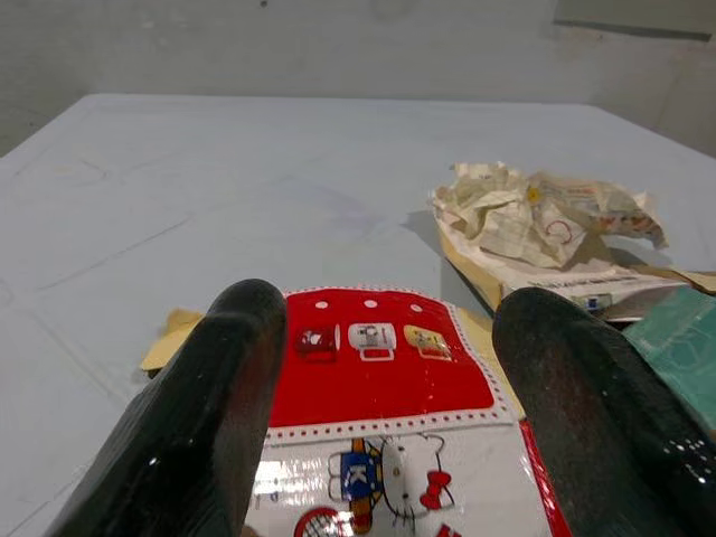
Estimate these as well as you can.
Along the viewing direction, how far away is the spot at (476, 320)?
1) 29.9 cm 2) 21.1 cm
2) 21.1 cm
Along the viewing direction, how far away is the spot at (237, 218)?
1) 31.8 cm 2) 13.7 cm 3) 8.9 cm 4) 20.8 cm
1) 31.8 cm
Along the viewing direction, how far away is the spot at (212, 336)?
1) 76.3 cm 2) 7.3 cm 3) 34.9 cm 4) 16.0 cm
2) 7.3 cm
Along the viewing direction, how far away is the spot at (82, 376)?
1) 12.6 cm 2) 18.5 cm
2) 18.5 cm
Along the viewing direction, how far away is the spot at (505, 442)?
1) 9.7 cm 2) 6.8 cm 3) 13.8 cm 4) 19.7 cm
3) 13.8 cm
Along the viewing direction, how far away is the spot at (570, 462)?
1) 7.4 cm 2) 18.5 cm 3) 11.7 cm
1) 7.4 cm
